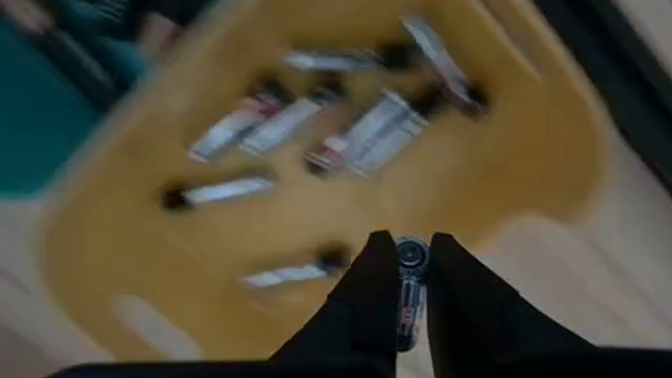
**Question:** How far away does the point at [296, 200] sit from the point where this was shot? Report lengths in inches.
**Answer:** The depth is 7.6 in.

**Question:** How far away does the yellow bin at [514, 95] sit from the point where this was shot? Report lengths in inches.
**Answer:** The depth is 6.7 in.

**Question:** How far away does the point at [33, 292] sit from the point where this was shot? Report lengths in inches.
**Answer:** The depth is 8.6 in.

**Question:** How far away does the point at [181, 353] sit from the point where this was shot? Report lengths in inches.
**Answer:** The depth is 8.9 in.

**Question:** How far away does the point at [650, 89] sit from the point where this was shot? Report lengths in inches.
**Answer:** The depth is 6.5 in.

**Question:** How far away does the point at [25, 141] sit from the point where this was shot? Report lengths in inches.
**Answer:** The depth is 7.6 in.

